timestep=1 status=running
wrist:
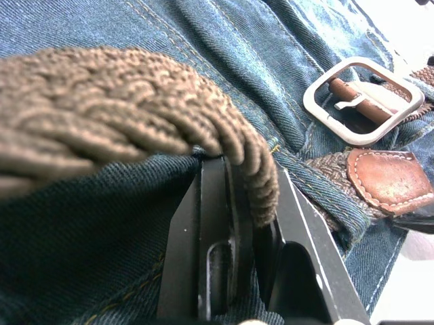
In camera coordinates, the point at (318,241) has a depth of 6.0 cm.
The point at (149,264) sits 8.0 cm from the camera.
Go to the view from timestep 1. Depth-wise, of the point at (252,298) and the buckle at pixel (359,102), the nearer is the point at (252,298).
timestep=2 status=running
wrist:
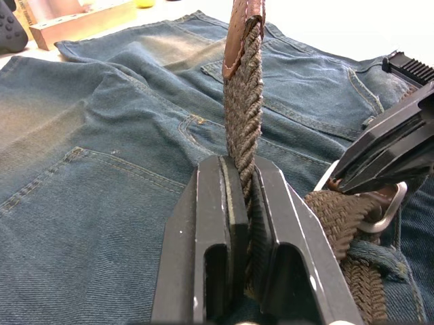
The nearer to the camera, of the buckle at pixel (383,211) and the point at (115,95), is the buckle at pixel (383,211).
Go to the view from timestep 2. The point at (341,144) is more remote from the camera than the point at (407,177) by 10.1 cm.
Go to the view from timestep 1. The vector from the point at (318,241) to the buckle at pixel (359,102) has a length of 8.5 cm.
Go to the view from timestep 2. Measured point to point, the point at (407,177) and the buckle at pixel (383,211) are 2.2 cm apart.
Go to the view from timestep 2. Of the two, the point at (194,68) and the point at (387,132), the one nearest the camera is the point at (387,132).
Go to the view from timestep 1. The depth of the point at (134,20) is 11.1 cm.
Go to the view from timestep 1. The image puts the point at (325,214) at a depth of 8.8 cm.
